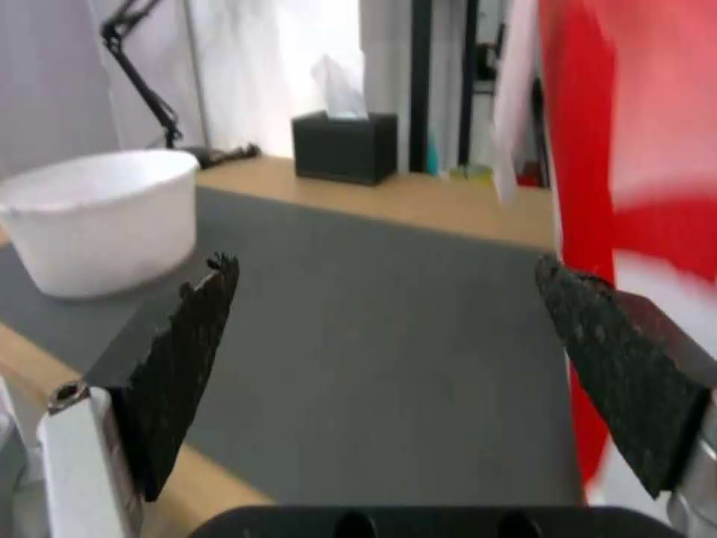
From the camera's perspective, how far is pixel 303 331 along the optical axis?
14.46 inches

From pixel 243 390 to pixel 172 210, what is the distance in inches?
9.65

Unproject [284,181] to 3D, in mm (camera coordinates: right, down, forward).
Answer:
(-162, -137, 777)

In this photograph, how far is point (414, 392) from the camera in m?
0.298

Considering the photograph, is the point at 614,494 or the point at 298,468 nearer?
the point at 614,494

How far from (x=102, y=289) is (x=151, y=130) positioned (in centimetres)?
90.4

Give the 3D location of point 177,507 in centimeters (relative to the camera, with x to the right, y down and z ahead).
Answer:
(-11.8, 11.6, 23.3)

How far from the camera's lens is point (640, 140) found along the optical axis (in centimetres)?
15.2

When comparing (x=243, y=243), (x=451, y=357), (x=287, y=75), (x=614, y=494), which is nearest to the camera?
(x=614, y=494)

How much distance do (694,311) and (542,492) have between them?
0.431ft

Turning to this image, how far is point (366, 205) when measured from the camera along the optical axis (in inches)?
25.65

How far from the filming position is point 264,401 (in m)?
0.296

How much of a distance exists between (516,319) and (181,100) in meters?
1.095

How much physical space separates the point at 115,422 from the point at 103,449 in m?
0.011

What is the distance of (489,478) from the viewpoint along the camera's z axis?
9.31 inches

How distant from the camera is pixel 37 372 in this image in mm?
328

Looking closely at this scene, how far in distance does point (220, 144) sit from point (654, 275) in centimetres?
114.5

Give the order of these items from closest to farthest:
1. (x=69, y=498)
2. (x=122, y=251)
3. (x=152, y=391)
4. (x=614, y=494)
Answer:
(x=69, y=498)
(x=152, y=391)
(x=614, y=494)
(x=122, y=251)

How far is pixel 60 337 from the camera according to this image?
366 millimetres

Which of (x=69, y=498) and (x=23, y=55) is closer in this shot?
(x=69, y=498)

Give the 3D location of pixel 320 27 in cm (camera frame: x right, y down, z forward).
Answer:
(-9.0, -41.2, 83.1)

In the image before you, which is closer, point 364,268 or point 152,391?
point 152,391

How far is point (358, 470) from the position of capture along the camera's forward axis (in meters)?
0.244
